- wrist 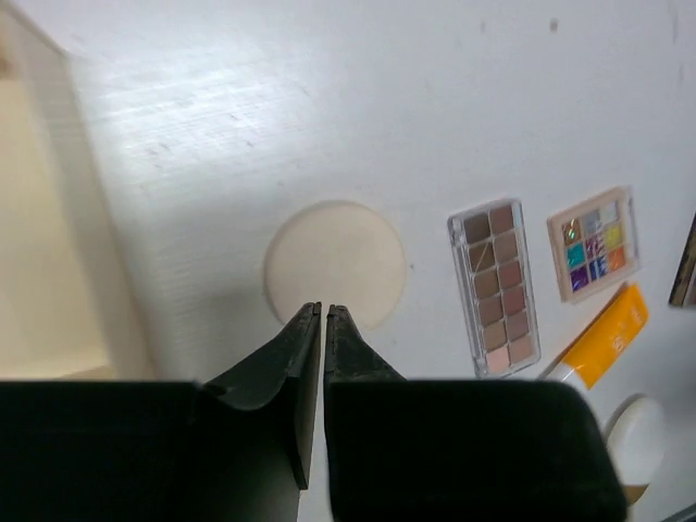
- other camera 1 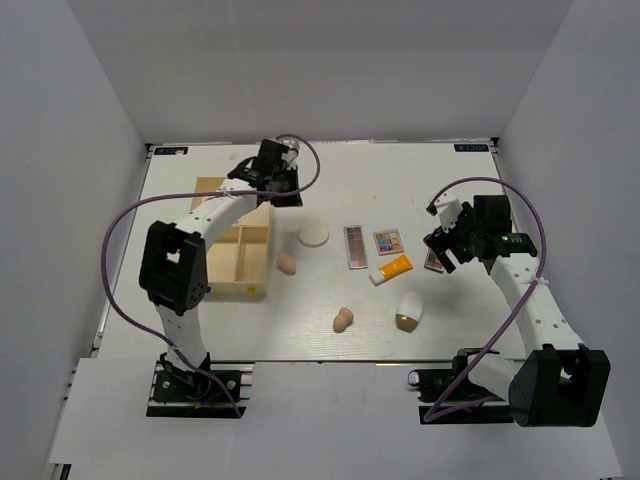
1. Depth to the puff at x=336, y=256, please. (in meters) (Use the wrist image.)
Looks like 0.268 meters.
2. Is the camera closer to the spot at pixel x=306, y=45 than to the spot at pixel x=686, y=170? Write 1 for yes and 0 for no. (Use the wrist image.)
1
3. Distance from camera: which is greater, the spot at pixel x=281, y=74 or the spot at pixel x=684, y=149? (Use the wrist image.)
My answer is the spot at pixel x=684, y=149.
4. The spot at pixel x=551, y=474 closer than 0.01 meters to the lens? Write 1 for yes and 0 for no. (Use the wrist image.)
0
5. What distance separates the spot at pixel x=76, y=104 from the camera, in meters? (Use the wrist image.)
Around 0.206 meters.
